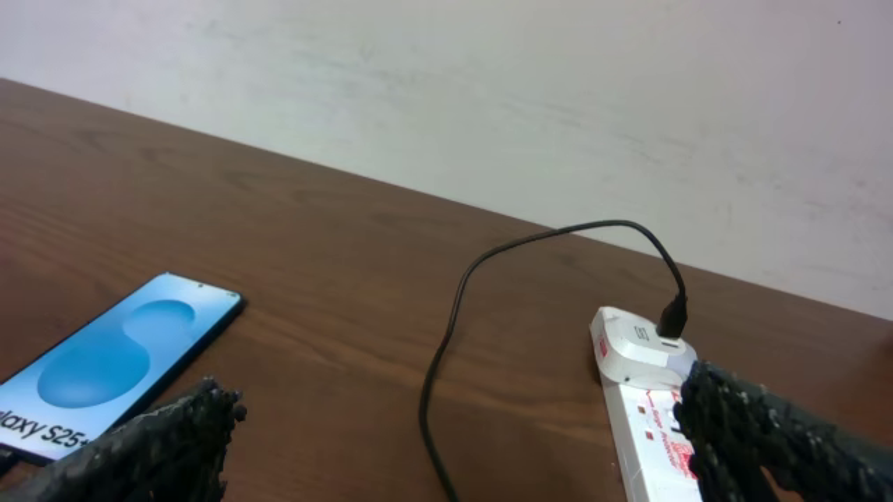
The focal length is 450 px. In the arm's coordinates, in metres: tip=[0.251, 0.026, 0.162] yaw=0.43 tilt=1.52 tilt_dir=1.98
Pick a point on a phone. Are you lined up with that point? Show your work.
Phone: pixel (94, 381)
Spot straight below the gripper: below the picture
Gap right in the picture ~ -0.179 m
Gap up in the picture ~ 0.132 m
Picture right, in the arm's axes = (cos(yaw), sin(yaw)) = (cos(0.43), sin(0.43)) = (0.909, 0.417)
Picture up, in the arm's axes = (-sin(yaw), cos(yaw)) = (-0.417, 0.909)
Move = gap right * picture right + gap up * picture up = -0.179 * (0.909, 0.417) + 0.132 * (-0.417, 0.909) = (-0.218, 0.045) m
New position = tip + move = (0.251, 0.026) + (-0.218, 0.045) = (0.033, 0.071) m
Length of the move = sqrt((-0.218)**2 + 0.045**2) = 0.223 m
Lined up (within 0.02 m)? 0.223 >= 0.02, so no
